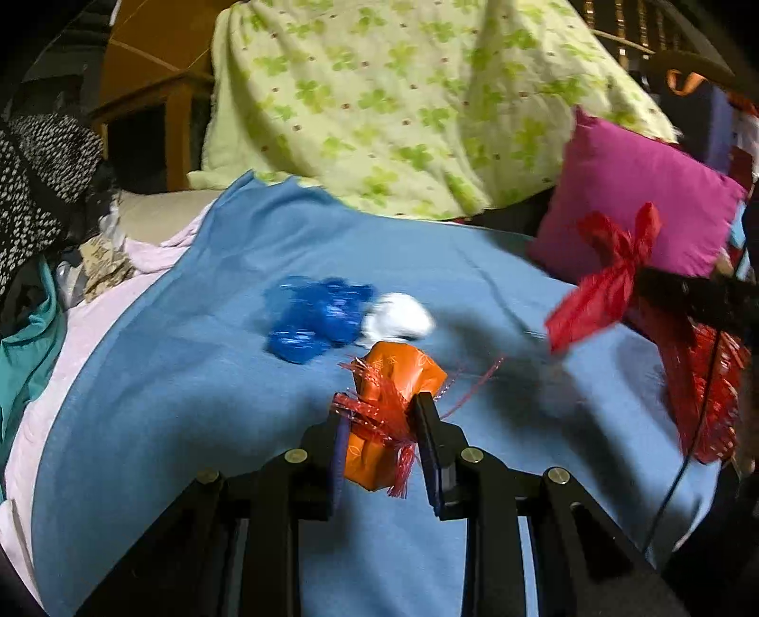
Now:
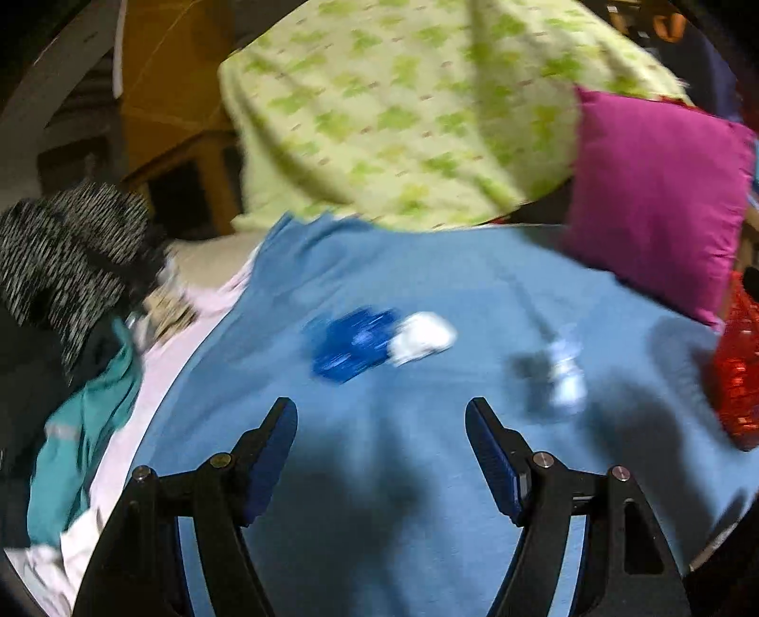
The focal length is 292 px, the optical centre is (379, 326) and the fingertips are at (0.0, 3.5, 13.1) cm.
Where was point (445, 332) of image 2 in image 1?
[424, 319]
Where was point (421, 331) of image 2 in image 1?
[396, 314]
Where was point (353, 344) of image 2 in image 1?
[322, 318]
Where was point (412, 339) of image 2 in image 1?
[386, 322]
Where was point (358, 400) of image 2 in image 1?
[320, 387]
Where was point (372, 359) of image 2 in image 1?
[337, 340]
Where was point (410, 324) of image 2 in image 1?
[384, 304]
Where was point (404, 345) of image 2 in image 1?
[375, 328]
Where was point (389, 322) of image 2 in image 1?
[363, 299]
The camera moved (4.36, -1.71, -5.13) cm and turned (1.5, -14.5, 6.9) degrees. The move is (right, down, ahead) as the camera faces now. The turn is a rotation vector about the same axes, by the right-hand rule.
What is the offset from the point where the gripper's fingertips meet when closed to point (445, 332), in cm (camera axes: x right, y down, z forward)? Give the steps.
Match in image 1: (424, 319)
Lens distortion: small
Without the rotation = (424, 319) rotated by (-1.5, 14.5, -6.9) degrees = (503, 316)
Shift in x = 503 - 445 = 58 px
Pixels from centre = 503 - 379 = 124 px
Depth = (focal length * move right - pixels from centre * move ahead) / shift = (292 * 4.36 - 124 * (-5.13)) / 58 = (1273.12 - (-636.12)) / 58 = 1909.24 / 58 = 32.9 cm
Right of the camera: about 7.6 cm
Down from the camera: about 0.8 cm
From the fingertips = (right, down, depth) - fingertips = (7.6, 0.8, 32.9) - (0.0, 3.5, 13.1) = (7.6, -2.7, 19.8) cm
If I closed now, would that point be between the fingertips? no
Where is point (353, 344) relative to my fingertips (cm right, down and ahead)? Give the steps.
Match in image 1: (322, 318)
Lens distortion: small
Without the rotation = (322, 318) rotated by (-1.5, 14.5, -6.9) degrees = (396, 328)
Shift in x = 396 - 353 = 43 px
Pixels from centre = 396 - 379 = 17 px
Depth = (focal length * move right - pixels from centre * move ahead) / shift = (292 * 4.36 - 17 * (-5.13)) / 43 = (1273.12 - (-87.21)) / 43 = 1360.33 / 43 = 31.6 cm
Right of the camera = (x - centre x) * depth / focal length = (353 - 379) * 31.6 / 292 = -2.8 cm
Down from the camera = (y - centre y) * depth / focal length = (344 - 326) * 31.6 / 292 = 1.9 cm
From the fingertips = (right, down, depth) - fingertips = (-2.8, 1.9, 31.6) - (0.0, 3.5, 13.1) = (-2.8, -1.6, 18.5) cm
If I closed now, would that point be between the fingertips? no
